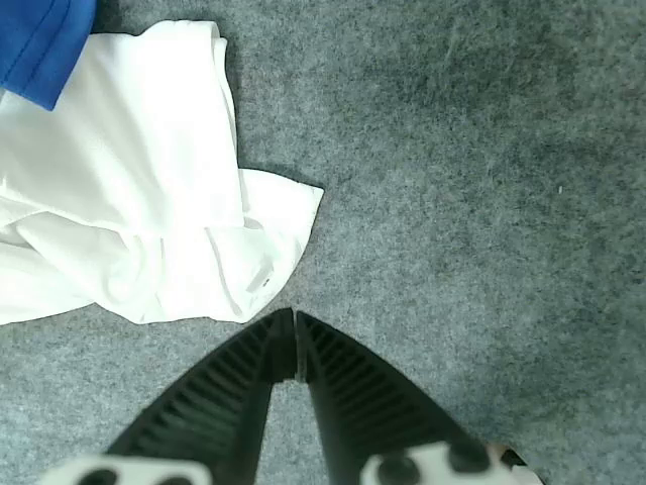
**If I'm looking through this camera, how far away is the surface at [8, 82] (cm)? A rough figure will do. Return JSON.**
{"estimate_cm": 16}

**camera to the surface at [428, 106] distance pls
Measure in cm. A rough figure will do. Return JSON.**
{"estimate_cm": 21}

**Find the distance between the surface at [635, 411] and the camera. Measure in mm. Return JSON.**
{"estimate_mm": 240}

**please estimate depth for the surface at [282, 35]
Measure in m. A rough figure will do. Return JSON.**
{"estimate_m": 0.20}

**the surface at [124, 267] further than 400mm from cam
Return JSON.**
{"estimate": false}

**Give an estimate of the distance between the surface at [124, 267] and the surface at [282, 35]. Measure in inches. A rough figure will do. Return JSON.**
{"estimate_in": 5}

